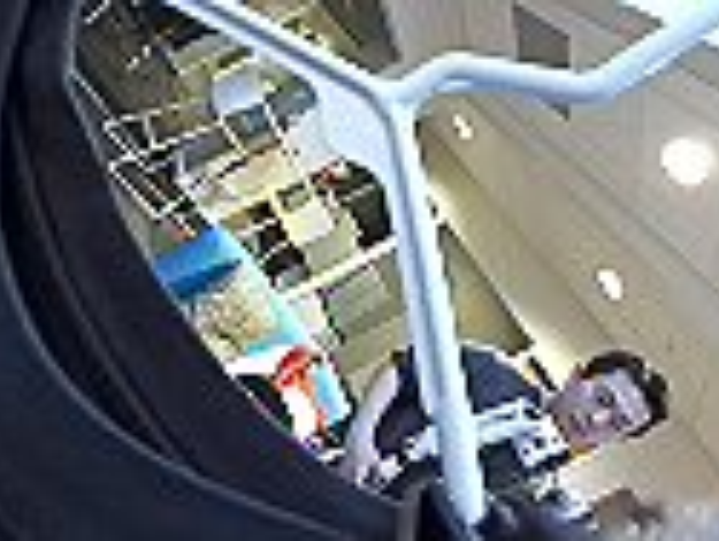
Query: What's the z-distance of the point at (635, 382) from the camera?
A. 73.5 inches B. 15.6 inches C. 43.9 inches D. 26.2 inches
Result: C
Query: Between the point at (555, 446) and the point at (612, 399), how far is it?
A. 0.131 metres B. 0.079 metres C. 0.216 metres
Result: C
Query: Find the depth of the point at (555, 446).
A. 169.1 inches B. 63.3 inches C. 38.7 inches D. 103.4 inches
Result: C
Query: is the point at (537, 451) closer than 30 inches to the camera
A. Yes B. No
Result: B
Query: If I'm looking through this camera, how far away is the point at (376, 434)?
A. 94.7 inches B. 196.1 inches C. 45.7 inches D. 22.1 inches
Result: C
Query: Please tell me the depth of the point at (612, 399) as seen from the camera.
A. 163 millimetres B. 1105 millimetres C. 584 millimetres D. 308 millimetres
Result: B
